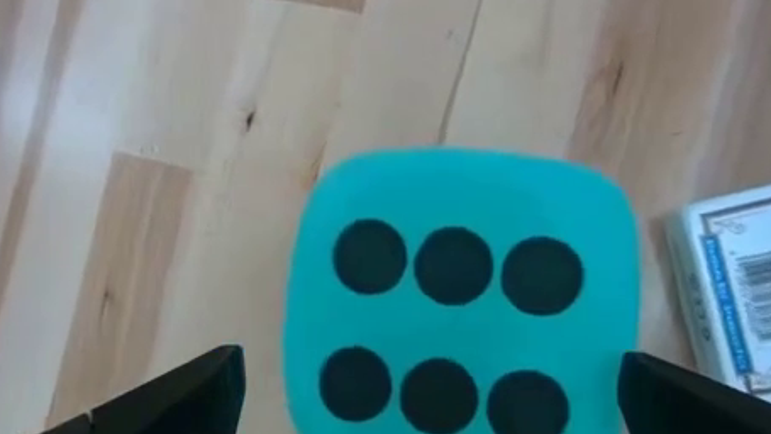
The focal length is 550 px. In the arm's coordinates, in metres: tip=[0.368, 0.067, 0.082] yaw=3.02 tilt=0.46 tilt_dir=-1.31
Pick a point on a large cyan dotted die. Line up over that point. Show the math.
Large cyan dotted die: at (461, 331)
Spot straight below the gripper: (437, 367)
Gap right in the picture: about 0.005 m
Gap up in the picture: about 0.008 m
Picture right, in the arm's axes = (cos(yaw), sin(yaw)) = (cos(3.02), sin(3.02)) = (-0.993, 0.121)
Picture up, in the arm's axes = (-sin(yaw), cos(yaw)) = (-0.121, -0.993)
Move = gap right * picture right + gap up * picture up = 0.005 * (-0.993, 0.121) + 0.008 * (-0.121, -0.993) = (-0.006, -0.007) m
Target = tip + move = (0.368, 0.067) + (-0.006, -0.007) = (0.362, 0.060) m
Length of the move = sqrt((-0.006)^2 + (-0.007)^2) = 0.009 m
Lined up to begin with (within 0.02 m)? 0.009 < 0.02, so yes
